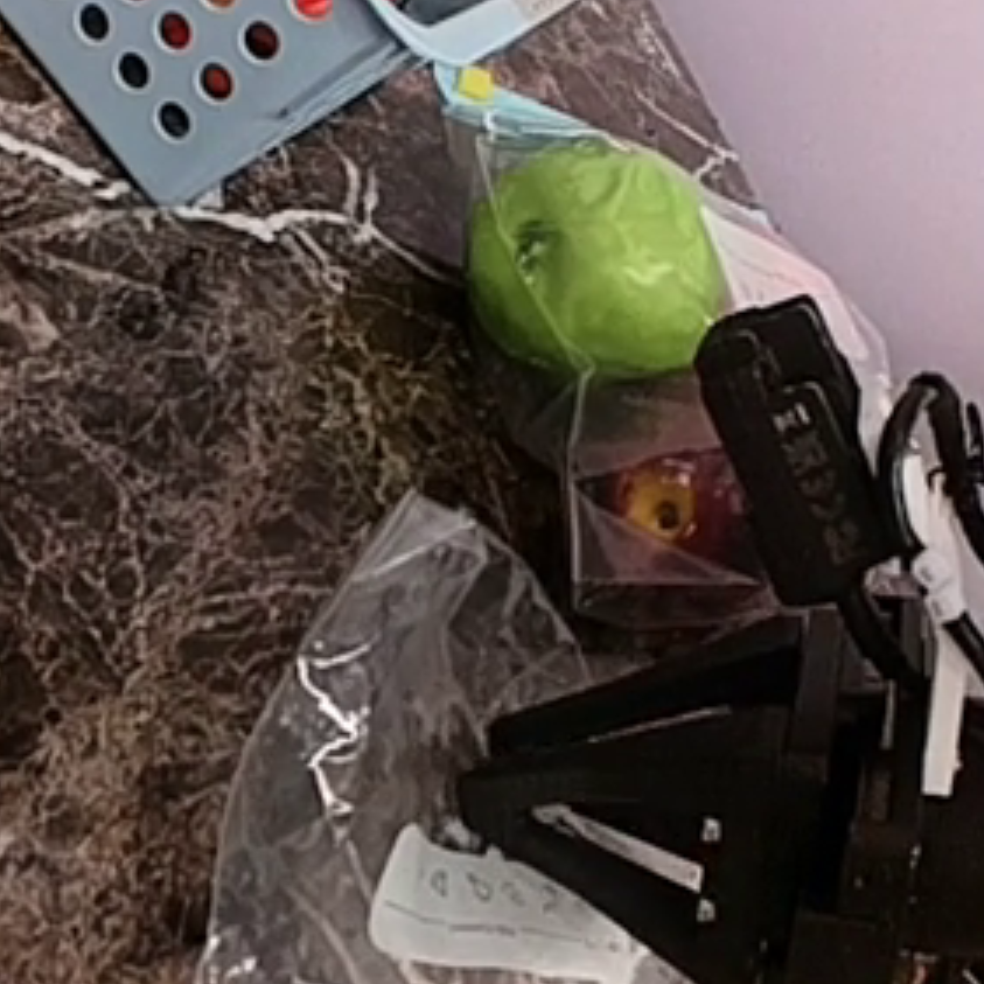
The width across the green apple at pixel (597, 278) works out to 7 centimeters.
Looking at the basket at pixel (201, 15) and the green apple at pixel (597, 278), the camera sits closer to the basket.
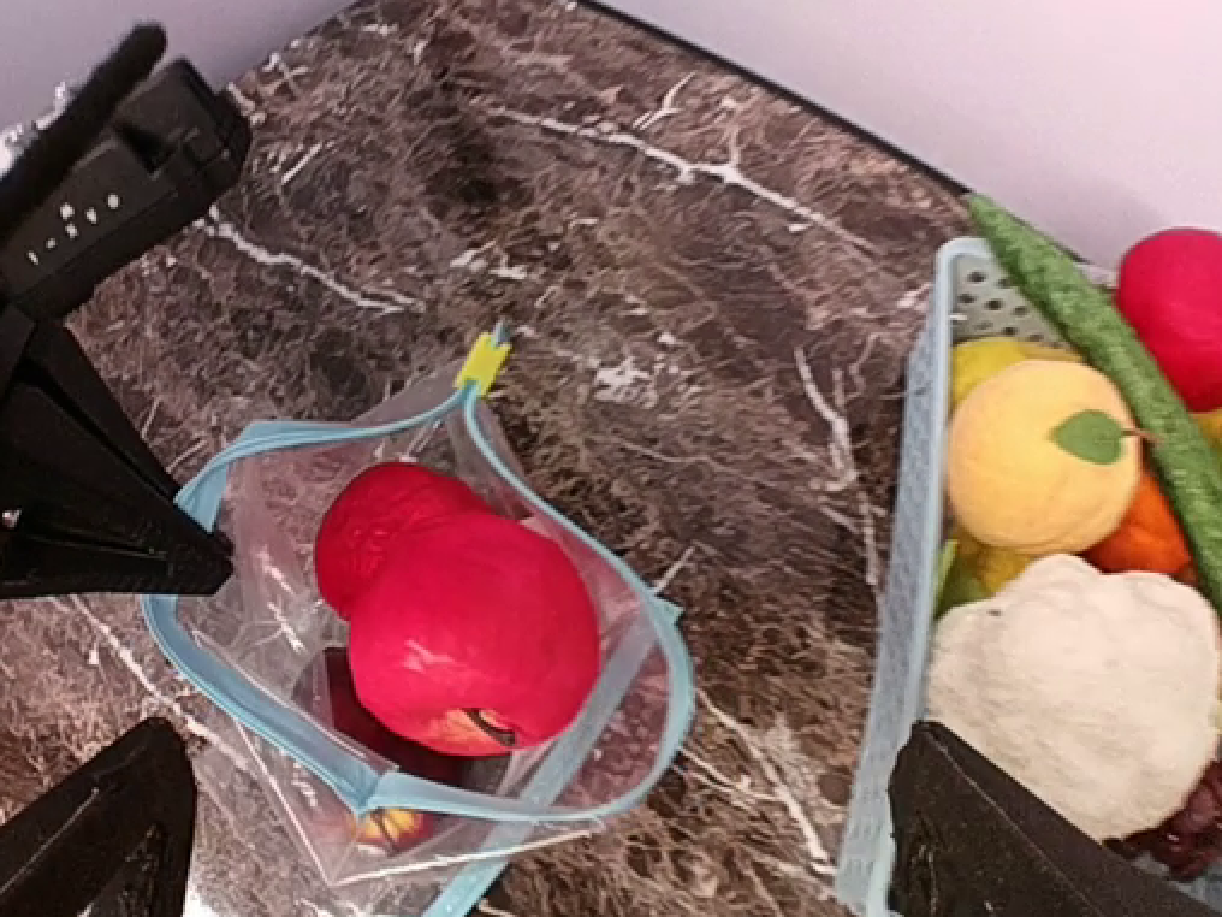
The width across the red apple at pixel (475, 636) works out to 7 centimeters.
